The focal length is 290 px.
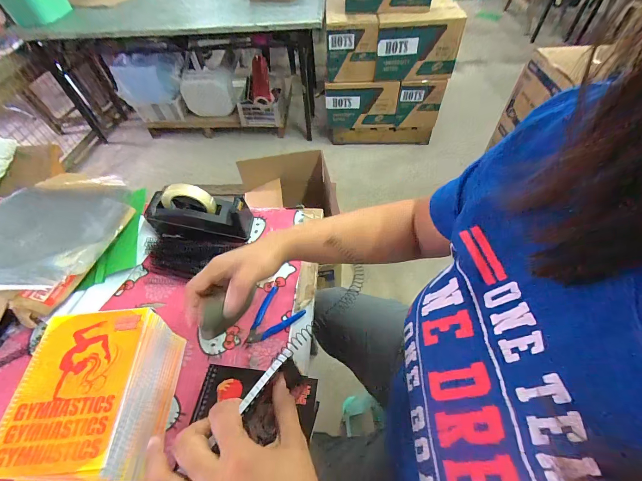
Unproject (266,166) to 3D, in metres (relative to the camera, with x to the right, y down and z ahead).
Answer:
(-0.216, -0.290, 1.156)

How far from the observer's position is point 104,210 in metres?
0.652

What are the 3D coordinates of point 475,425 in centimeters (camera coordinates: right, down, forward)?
(10.9, 13.1, 20.8)

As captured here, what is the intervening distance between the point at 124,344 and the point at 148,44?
6.041 feet

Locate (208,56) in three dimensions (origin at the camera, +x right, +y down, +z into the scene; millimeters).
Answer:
(-767, -1253, 2003)

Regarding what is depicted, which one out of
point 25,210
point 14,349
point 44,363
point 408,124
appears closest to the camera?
point 44,363

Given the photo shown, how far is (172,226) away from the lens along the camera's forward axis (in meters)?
0.613

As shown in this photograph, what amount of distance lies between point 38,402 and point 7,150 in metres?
1.302

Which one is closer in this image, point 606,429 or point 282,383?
point 606,429

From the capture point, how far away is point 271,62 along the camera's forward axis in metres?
2.076

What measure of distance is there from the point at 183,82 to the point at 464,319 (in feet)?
6.583

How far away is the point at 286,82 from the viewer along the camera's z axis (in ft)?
7.279

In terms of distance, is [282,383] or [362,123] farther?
[362,123]

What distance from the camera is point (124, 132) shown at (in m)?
2.034

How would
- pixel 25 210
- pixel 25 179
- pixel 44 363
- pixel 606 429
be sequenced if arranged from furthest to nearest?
pixel 25 179, pixel 25 210, pixel 44 363, pixel 606 429

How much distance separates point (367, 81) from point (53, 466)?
1.823 meters

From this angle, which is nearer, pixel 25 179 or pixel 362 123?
pixel 25 179

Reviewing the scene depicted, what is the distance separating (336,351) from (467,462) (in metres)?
0.456

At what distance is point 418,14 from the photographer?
1.413 meters

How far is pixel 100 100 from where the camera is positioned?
2.040m

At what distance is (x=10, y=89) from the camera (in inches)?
68.09

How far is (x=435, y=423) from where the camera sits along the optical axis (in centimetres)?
23.1

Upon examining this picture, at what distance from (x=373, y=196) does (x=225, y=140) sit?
1084 mm
